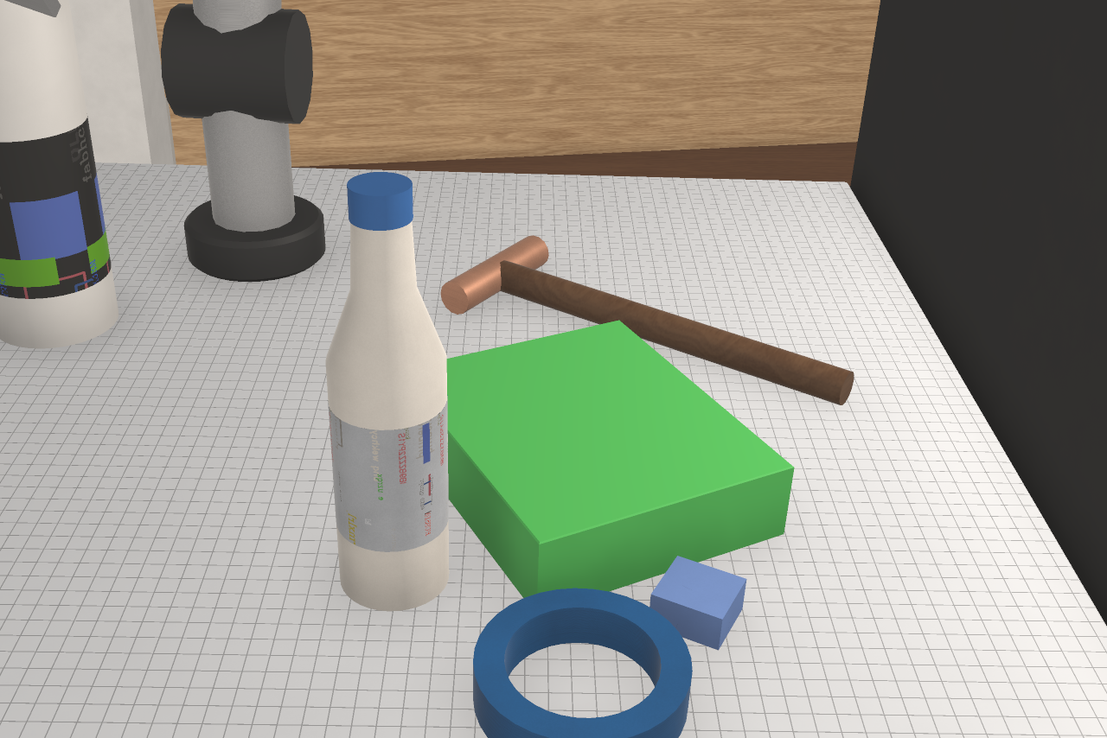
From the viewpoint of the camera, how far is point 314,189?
117.0 cm

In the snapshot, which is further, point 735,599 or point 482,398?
point 482,398

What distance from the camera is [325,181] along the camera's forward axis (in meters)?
1.188

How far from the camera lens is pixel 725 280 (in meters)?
1.030

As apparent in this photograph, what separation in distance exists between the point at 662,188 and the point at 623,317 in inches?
12.16

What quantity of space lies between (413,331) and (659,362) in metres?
0.250

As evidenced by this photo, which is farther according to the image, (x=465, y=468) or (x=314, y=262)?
(x=314, y=262)

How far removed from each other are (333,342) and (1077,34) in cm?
47.7

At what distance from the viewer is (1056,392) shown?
2.496ft

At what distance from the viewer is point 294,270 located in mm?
1006

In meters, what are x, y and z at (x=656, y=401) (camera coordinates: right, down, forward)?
(0.063, 0.020, 0.766)

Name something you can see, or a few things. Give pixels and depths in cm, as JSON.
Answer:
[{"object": "box", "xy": [602, 462], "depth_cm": 70.7}]

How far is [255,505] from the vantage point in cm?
74.2

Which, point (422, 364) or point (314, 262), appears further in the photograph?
point (314, 262)

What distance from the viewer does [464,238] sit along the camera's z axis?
1.085m

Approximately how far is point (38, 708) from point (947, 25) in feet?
2.604

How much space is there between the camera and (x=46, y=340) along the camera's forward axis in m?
0.893

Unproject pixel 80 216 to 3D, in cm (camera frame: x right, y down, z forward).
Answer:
(-32.9, -10.6, 86.9)
